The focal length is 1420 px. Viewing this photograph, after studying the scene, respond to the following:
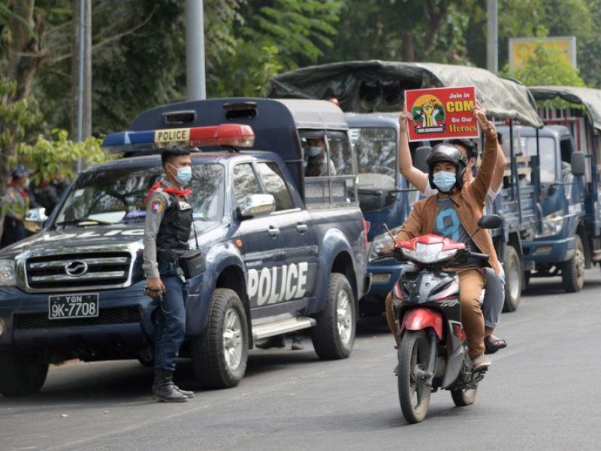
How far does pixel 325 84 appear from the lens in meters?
18.4

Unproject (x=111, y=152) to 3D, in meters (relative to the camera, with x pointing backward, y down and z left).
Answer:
(-12.95, -0.66, 1.72)

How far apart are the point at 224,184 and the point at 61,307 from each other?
1904mm

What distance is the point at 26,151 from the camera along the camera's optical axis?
16093 millimetres

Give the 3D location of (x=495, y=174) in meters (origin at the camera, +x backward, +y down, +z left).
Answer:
(-9.09, -0.33, -1.25)

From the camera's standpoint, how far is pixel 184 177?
417 inches

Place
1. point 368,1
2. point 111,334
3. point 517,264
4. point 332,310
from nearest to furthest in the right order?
point 111,334
point 332,310
point 517,264
point 368,1

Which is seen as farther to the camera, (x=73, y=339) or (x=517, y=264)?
(x=517, y=264)

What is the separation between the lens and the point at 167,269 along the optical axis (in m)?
10.4

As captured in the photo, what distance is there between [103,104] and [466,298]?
1574 centimetres

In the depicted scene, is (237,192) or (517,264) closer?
(237,192)

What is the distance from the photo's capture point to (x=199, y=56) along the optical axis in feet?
55.5

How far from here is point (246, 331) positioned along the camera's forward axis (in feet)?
37.6

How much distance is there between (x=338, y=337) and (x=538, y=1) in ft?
87.1

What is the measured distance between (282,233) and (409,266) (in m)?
3.49

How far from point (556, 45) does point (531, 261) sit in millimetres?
18215

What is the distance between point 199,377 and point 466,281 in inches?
114

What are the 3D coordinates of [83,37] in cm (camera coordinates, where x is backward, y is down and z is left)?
(-1870, -247, 285)

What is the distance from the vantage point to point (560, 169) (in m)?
20.8

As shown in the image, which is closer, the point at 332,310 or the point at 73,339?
the point at 73,339

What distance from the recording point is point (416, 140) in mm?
15692

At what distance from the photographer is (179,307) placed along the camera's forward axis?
1035 cm

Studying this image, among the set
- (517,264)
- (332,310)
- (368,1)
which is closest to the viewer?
(332,310)
